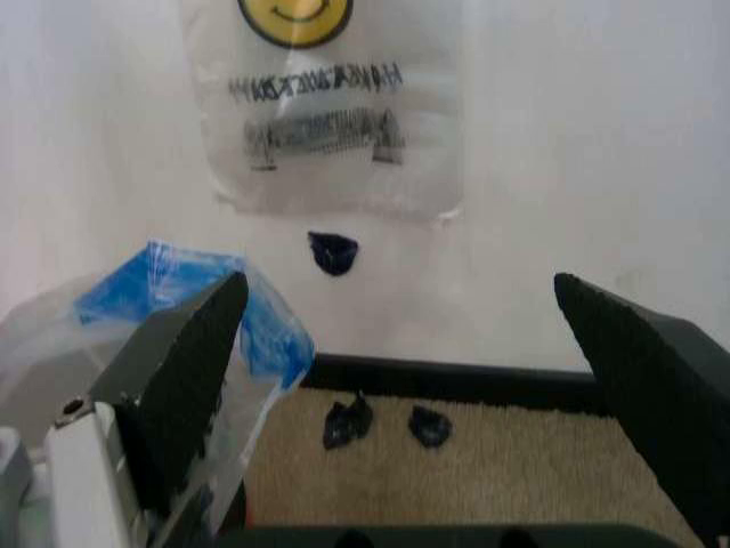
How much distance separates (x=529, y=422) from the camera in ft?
1.61

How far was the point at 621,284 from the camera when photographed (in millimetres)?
408

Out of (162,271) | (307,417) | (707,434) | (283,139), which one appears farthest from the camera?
(307,417)

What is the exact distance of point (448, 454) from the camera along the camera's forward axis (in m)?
0.47

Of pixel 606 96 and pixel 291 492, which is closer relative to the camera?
pixel 606 96

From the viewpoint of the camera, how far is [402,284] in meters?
0.48

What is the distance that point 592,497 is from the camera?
16.30 inches

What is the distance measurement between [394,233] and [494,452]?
0.804ft

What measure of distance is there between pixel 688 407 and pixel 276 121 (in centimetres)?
40.2

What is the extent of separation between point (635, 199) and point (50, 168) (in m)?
0.76

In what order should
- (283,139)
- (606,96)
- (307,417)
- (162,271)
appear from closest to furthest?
(162,271) → (606,96) → (283,139) → (307,417)

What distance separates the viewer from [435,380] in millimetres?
517

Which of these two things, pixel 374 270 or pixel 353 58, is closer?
pixel 353 58

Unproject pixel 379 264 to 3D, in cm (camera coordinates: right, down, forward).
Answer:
(2.2, -1.0, 47.3)

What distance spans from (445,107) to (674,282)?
28.7 centimetres

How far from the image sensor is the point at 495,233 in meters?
0.42

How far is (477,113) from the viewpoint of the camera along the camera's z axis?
1.230 ft

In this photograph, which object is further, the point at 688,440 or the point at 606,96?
the point at 606,96

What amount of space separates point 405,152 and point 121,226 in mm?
441

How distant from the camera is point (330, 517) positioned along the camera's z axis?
0.44 m

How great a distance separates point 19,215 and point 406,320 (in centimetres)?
63.8

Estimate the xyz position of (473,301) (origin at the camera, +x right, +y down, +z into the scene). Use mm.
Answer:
(140, 25, 461)

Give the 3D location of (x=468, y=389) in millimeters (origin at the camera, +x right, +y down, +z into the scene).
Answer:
(147, 119, 511)
